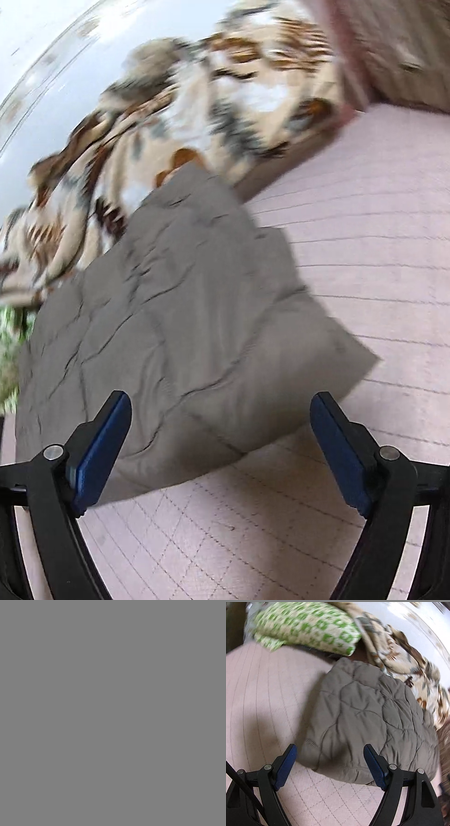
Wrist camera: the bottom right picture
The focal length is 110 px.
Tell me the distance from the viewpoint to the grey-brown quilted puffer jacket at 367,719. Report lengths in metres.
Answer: 0.178
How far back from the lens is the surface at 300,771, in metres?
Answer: 0.163
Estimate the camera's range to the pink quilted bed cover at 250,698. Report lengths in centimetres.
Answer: 19.0
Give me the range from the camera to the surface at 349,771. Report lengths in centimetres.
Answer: 14.0
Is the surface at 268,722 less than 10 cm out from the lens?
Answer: nope
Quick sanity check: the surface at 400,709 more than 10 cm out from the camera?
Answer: yep
